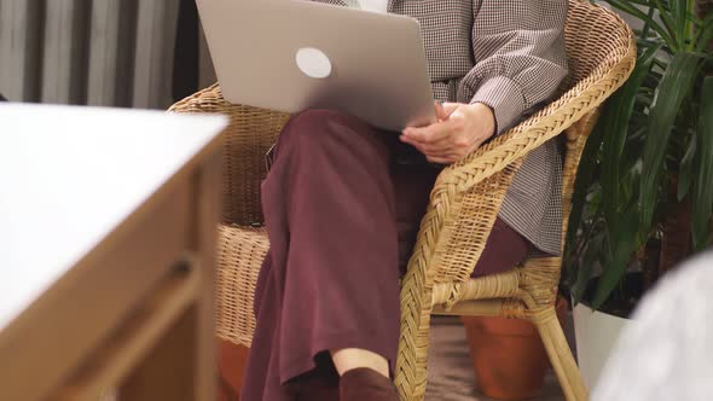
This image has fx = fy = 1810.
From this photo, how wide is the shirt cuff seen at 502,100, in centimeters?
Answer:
7.2 cm.
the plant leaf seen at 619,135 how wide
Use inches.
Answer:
1.5 in.
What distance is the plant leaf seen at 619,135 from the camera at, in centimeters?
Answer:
270.3 cm.
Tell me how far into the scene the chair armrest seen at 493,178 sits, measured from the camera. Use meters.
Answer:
2.511 m.
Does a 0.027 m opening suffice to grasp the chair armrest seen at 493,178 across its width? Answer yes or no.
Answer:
No.
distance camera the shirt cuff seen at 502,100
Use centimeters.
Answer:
253.2 cm.
